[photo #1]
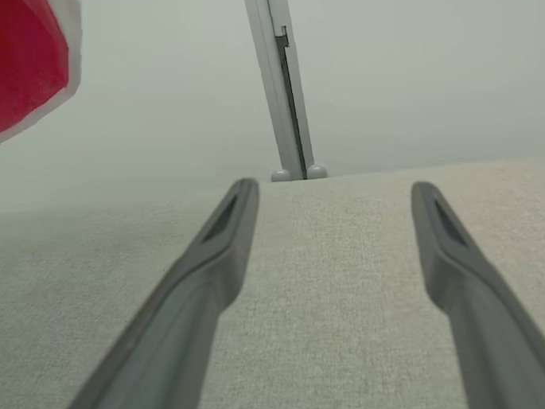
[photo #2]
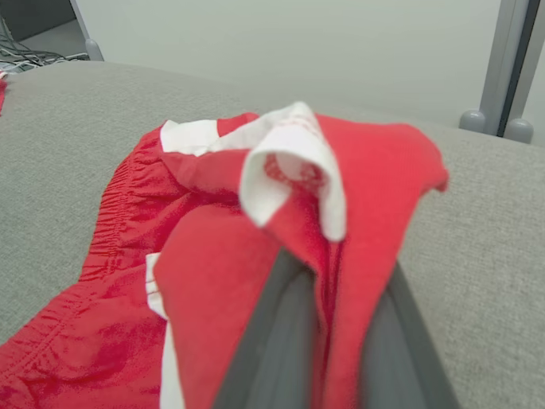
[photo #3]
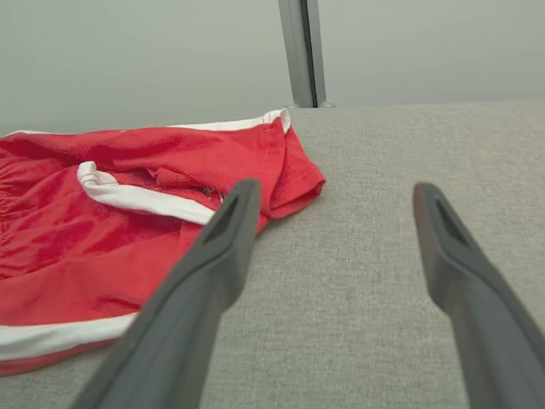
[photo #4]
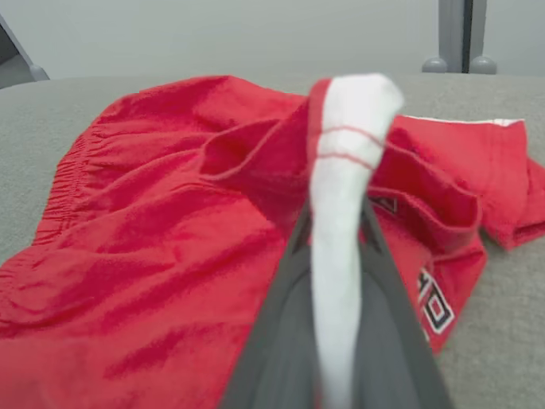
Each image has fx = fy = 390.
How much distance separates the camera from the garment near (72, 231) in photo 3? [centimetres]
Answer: 28.0
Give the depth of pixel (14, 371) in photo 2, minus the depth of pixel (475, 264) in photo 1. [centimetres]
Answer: 11.3
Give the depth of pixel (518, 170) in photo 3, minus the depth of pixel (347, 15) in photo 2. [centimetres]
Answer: -32.2
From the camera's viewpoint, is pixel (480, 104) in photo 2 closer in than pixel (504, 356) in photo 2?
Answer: Nope.
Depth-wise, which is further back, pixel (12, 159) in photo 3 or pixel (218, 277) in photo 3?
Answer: pixel (12, 159) in photo 3
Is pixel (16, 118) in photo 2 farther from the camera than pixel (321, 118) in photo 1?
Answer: Nope.
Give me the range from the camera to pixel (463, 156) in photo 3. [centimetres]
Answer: 29.4
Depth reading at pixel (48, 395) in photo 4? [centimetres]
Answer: 14.0
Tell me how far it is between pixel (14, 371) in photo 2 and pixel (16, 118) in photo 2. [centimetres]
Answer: 32.4
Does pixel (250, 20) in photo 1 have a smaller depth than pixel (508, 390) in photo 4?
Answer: Nope.
